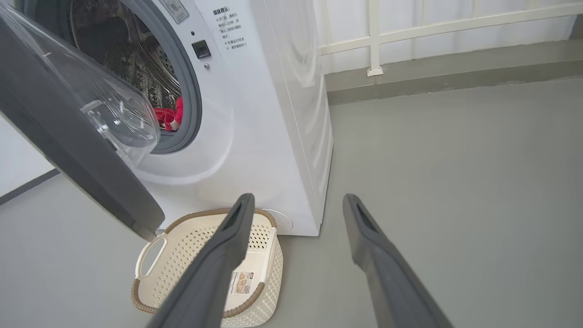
Depth reading at the point at (175, 230)? Measure in m.
=> Around 0.533m.
If you measured from the camera, would the point at (333, 314) or the point at (176, 253) be closer?
=> The point at (333, 314).
What distance separates the point at (421, 222) from the point at (208, 149)? Measure in m.
=> Around 0.494m.
Estimate, in the real 3D scene, the distance from the point at (333, 314) to the point at (360, 178). Measure in m.
=> Around 0.369m.
Compared with the point at (115, 198), is the point at (208, 149) closer to the camera?
=> No.
Please report the distance between the lens and the point at (360, 178). Measure in m.
=> Around 0.667m.
What's the distance from my viewpoint to the point at (421, 222)? Measure in m.
=> Around 0.508m.
